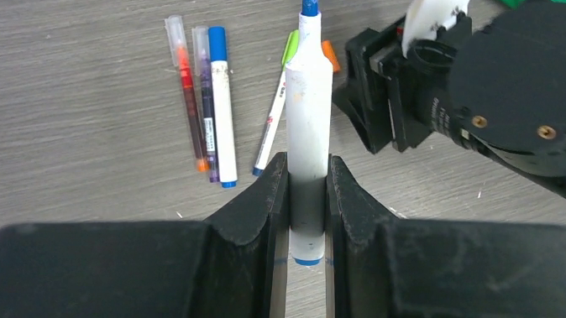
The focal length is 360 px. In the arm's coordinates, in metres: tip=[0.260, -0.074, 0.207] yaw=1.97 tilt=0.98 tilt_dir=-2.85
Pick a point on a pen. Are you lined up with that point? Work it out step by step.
Pen: pixel (175, 25)
Going straight down, the gripper lands at: (303, 164)
Offset right in the picture ≈ -0.090 m
Offset up in the picture ≈ 0.119 m
Picture right, in the arm's axes = (cos(yaw), sin(yaw)) = (cos(1.97), sin(1.97)) = (-0.389, 0.921)
Picture up, in the arm's axes = (-sin(yaw), cos(yaw)) = (-0.921, -0.389)
Move = offset right · picture right + offset up · picture up = -0.090 · (-0.389, 0.921) + 0.119 · (-0.921, -0.389) = (-0.075, -0.129) m
Target = tip + move = (0.260, -0.074) + (-0.075, -0.129) = (0.185, -0.203) m
Length of the move = √((-0.075)² + (-0.129)²) = 0.149 m
Lined up (within 0.02 m)? 0.149 ≥ 0.02, so no
